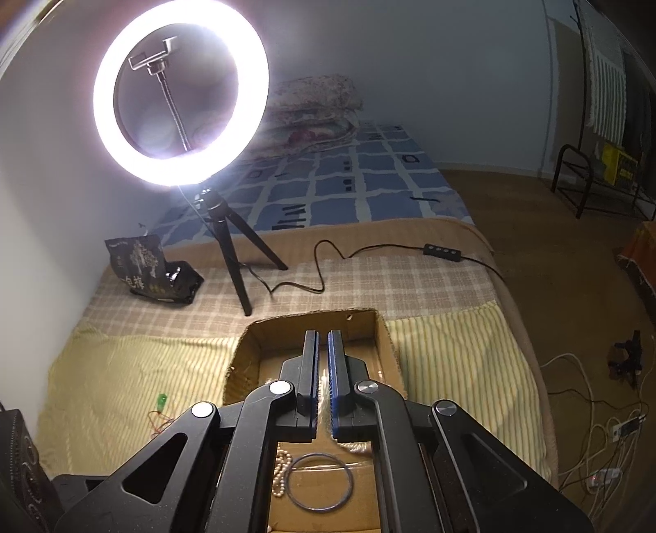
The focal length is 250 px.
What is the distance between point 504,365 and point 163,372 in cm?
49.0

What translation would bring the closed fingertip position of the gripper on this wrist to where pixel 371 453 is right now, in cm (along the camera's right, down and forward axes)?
(4.9, 15.2, 8.2)

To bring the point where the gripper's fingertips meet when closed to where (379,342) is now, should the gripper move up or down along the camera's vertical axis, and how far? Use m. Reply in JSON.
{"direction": "down", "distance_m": 0.046}

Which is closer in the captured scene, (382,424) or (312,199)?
(382,424)

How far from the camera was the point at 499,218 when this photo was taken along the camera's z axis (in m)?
1.013

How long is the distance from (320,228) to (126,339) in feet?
1.534

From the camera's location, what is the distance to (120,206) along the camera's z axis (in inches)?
23.90

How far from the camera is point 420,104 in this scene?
1.159 m

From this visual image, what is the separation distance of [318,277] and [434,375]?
242 mm

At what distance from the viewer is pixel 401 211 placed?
1.803 feet

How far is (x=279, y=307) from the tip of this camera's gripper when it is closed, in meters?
0.270

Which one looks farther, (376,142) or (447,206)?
(376,142)

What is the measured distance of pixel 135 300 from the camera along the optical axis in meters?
0.455

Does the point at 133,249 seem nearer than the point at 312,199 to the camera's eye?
Yes

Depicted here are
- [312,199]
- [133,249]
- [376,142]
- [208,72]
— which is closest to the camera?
[208,72]

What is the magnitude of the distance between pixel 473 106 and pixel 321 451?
1.742 metres

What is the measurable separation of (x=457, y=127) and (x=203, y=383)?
171.7 cm

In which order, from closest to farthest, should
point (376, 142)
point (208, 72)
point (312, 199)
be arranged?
point (208, 72) < point (312, 199) < point (376, 142)

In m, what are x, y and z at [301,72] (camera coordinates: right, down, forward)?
(-0.124, -1.117, 1.079)

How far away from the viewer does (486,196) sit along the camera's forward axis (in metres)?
1.159

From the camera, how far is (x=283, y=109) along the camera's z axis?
829mm

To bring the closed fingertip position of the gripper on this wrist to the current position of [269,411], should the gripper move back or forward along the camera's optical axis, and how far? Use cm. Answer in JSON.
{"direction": "back", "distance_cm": 6.3}

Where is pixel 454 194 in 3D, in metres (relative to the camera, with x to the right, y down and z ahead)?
(0.347, -0.207, 0.581)

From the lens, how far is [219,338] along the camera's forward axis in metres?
0.347

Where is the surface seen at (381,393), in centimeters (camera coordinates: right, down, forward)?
(1.9, 3.9, 7.4)

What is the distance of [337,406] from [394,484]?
0.120 ft

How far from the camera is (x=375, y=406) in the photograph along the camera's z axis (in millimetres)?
70
